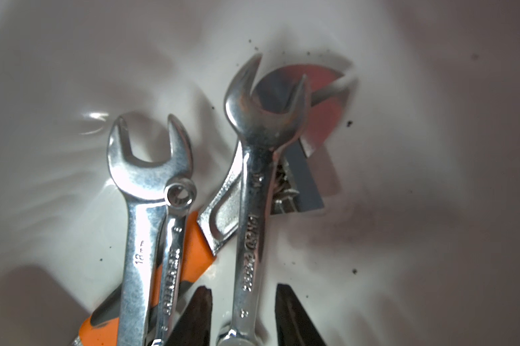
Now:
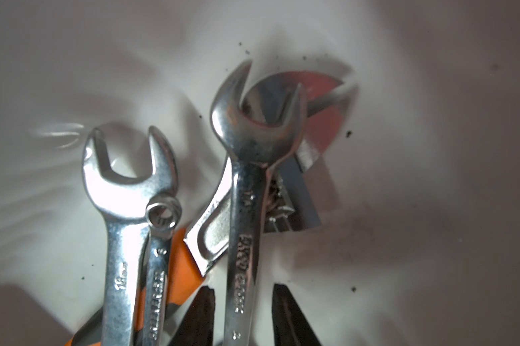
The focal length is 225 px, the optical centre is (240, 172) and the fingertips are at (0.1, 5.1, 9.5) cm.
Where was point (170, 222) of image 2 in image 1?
[186, 201]
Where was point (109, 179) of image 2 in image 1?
[131, 163]
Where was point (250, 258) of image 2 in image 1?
[258, 238]
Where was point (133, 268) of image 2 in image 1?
[150, 245]
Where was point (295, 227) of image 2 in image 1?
[300, 208]
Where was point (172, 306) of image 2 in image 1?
[185, 284]
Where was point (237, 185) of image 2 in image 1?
[247, 168]
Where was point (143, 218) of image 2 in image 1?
[161, 198]
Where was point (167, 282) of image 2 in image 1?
[182, 260]
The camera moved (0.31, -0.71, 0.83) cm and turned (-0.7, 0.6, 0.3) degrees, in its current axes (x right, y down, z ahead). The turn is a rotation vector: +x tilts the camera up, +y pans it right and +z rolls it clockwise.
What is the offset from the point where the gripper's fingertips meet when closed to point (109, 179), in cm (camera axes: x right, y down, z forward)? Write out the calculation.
Match in image 1: (131, 163)
Lens distortion: small
With the camera's turn undone = (131, 163) rotated by (0.7, -0.6, -0.3) degrees = (128, 161)
Disparity in x = 128 - 109 = 19 px
Pixels from centre = 128 - 240 = -112 px
Depth = (focal length · move right - pixels from centre · move ahead) / disparity = (225 · 0.31 - (-112) · 0.83) / 19 = (69.75 - (-92.96)) / 19 = 162.71 / 19 = 8.6 cm
Right of the camera = (x - centre x) · depth / focal length = (109 - 240) · 8.6 / 225 = -5.0 cm
Down from the camera = (y - centre y) · depth / focal length = (179 - 172) · 8.6 / 225 = 0.3 cm
From the fingertips = (right, down, depth) - fingertips = (-5.0, 0.3, 8.6) - (0.1, 5.1, 9.5) = (-5.1, -4.8, -0.9) cm
Would closing now pinch that exact spot? no
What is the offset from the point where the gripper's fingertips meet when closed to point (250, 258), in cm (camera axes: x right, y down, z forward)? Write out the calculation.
Match in image 1: (258, 238)
Lens distortion: small
With the camera's turn undone = (258, 238) rotated by (0.7, -0.6, -0.3) degrees = (256, 235)
Disparity in y = 235 - 258 = -23 px
Pixels from centre = 235 - 172 = 63 px
Depth = (focal length · move down - pixels from centre · move ahead) / disparity = (225 · (-0.71) - 63 · 0.83) / (-23) = (-159.75 - 52.29) / (-23) = -212.04 / (-23) = 9.2 cm
Right of the camera ≈ 0.4 cm
Down from the camera ≈ 3.3 cm
From the fingertips = (right, down, depth) - fingertips = (0.4, 3.3, 9.2) - (0.1, 5.1, 9.5) = (0.3, -1.8, -0.3) cm
Would closing now pinch that exact spot? maybe
